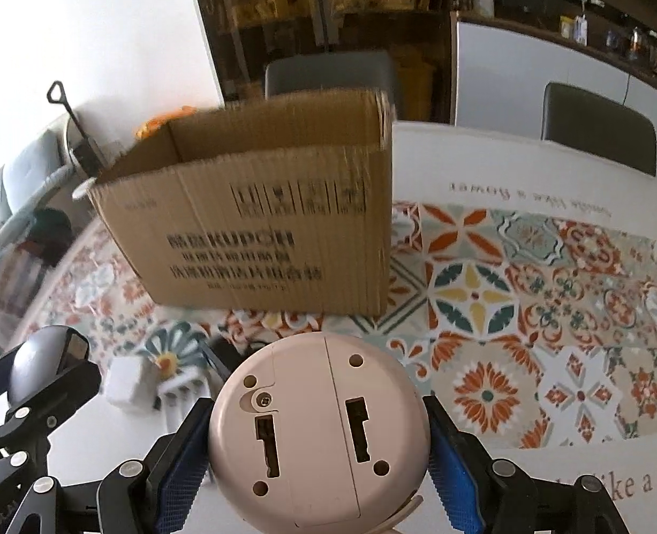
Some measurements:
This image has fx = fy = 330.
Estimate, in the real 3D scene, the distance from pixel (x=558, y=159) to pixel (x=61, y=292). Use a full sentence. The segment joining pixel (x=558, y=159) and pixel (x=61, y=292) has a length of 87.9 cm.
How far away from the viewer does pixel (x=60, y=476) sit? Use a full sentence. Seen from the camera, pixel (x=60, y=476) lies at a depth of 18.2 cm.
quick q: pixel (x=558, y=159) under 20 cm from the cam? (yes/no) no
